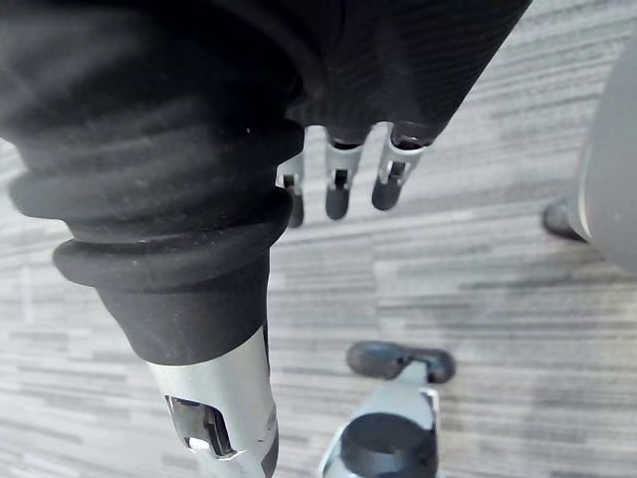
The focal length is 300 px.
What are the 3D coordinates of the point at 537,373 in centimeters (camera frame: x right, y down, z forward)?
(39.3, 21.6, 52.6)

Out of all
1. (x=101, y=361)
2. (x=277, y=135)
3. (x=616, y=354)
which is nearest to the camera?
(x=277, y=135)

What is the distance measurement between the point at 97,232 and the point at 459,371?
64.1cm

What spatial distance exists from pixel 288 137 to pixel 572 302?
2.093 ft

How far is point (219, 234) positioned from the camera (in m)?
0.061

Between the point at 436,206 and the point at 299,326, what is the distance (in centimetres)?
38.0

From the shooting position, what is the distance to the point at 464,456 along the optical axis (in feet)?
1.853

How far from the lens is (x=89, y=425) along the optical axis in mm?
935

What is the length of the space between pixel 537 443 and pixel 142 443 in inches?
37.79

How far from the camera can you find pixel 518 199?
1.744ft

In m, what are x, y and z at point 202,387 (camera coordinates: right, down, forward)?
(-0.029, 0.037, 0.081)

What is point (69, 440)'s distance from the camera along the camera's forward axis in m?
0.973

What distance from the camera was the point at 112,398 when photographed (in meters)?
0.895

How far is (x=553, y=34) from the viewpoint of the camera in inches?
20.13

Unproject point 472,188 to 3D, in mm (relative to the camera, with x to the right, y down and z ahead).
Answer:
(293, -112, 555)

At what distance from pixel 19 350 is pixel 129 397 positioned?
22.26 inches

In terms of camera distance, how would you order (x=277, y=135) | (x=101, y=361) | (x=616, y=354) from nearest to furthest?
1. (x=277, y=135)
2. (x=616, y=354)
3. (x=101, y=361)

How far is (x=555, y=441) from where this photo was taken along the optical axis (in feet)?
1.695

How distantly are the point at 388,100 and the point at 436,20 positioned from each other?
0.093 feet

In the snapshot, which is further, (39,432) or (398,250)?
(39,432)

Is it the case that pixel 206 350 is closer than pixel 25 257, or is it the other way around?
pixel 206 350

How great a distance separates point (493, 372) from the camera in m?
0.548

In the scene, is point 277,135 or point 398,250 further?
point 398,250
